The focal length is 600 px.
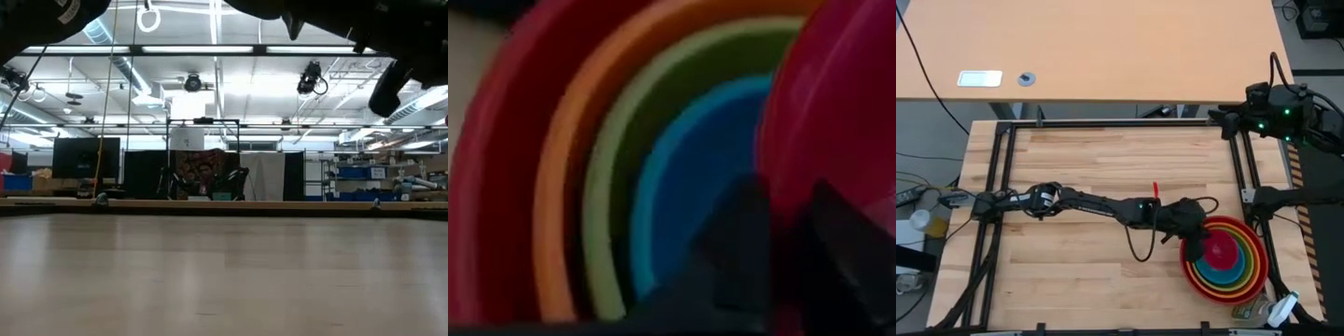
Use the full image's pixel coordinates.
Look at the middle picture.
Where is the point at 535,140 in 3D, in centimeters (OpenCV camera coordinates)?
(-3.7, -0.8, 16.7)

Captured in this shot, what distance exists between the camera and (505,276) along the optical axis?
0.477 ft

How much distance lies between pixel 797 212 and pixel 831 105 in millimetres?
18

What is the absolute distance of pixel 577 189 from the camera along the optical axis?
0.549 ft

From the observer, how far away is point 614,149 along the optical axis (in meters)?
0.173

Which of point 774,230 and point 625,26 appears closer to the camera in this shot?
point 774,230

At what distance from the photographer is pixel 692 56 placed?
0.198 metres

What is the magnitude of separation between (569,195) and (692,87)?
0.203 feet

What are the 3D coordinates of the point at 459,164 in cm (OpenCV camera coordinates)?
(-4.8, -0.1, 14.2)

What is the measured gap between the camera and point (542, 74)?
0.555 ft

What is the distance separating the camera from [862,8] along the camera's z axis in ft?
0.288

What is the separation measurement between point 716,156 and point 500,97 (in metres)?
0.079

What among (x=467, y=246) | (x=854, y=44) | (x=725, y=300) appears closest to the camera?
(x=725, y=300)

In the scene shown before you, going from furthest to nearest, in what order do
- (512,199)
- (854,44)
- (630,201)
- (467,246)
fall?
(630,201), (512,199), (467,246), (854,44)

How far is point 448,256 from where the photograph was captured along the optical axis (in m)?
0.132

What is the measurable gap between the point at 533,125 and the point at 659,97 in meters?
0.043

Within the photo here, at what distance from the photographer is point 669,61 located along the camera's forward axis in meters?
0.193

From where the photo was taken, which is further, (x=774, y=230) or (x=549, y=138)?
(x=549, y=138)

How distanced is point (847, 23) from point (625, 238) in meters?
0.102

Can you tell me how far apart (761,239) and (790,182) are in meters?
0.017

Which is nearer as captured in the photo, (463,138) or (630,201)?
(463,138)

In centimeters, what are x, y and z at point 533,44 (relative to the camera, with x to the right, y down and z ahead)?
(-3.7, -3.4, 16.4)

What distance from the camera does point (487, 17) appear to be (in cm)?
30.0
